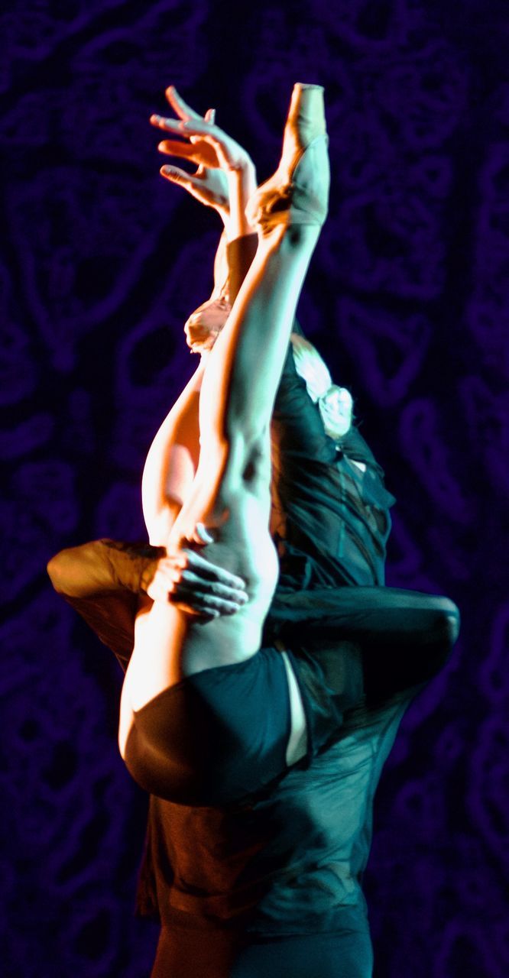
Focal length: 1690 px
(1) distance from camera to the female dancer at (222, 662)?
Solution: It's roughly 8 feet from the lens.
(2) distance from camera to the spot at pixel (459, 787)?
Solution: It's roughly 12 feet from the lens.
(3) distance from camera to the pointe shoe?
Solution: It's roughly 8 feet from the lens.
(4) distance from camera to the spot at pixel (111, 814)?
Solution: It's roughly 12 feet from the lens.
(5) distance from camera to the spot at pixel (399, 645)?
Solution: It's roughly 8 feet from the lens.
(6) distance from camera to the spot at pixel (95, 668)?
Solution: It's roughly 12 feet from the lens.
